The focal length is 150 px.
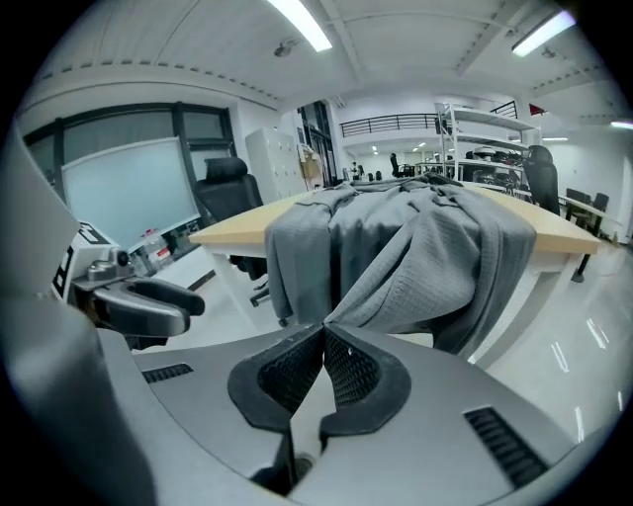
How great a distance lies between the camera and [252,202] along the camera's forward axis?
106.8 cm

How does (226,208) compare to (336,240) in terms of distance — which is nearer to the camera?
(336,240)

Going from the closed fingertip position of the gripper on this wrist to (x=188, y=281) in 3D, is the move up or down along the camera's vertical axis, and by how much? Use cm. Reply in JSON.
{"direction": "down", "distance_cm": 31.5}

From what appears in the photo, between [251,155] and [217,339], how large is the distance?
259.5cm

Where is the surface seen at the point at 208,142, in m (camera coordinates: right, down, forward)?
(-1.830, -1.728, 1.686)

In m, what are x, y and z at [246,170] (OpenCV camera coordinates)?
(-0.597, -0.631, 0.992)

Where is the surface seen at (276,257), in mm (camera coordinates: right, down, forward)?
(-77, 8, 233)

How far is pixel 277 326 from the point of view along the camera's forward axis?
951mm

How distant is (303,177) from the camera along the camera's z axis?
359.4 cm

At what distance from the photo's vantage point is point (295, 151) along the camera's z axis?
2.617 m

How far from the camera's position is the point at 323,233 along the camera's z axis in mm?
193

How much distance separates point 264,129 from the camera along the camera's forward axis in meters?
1.847

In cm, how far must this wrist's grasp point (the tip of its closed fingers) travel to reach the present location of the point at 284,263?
13.4

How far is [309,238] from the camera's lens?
0.199 meters

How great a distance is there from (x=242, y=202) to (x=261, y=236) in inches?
36.48

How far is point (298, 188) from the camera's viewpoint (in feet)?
9.137

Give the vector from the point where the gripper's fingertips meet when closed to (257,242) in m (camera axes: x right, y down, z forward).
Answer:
(-0.128, -0.073, 0.182)

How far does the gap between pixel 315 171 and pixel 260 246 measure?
410.2cm

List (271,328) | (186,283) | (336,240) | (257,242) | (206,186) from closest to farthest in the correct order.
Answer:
(336,240), (257,242), (206,186), (271,328), (186,283)

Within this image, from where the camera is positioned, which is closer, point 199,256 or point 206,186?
point 206,186

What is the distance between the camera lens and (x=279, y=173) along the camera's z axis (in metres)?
2.259

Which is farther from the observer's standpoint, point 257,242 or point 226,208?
point 226,208

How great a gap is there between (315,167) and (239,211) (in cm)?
342.8

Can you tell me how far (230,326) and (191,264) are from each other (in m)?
1.184

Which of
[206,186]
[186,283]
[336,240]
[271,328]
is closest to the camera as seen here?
[336,240]

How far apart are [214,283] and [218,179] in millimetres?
1448
